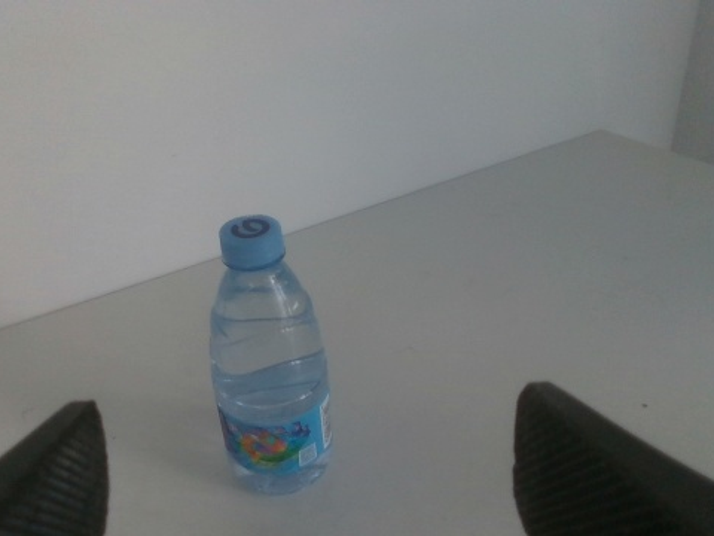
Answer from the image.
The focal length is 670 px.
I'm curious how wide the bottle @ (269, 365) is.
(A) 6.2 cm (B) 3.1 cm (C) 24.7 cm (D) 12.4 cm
(A)
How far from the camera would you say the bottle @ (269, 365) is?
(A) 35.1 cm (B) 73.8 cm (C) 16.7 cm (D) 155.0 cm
(A)
